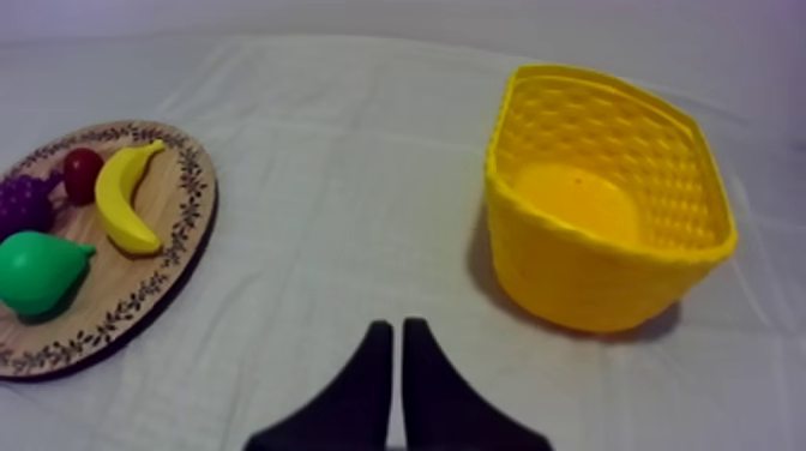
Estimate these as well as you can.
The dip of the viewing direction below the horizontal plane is 47 degrees.
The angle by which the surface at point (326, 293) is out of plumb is 90 degrees.
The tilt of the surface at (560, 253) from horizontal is 82 degrees.
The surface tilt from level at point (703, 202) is 83 degrees.
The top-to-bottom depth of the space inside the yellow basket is 4.2 inches.
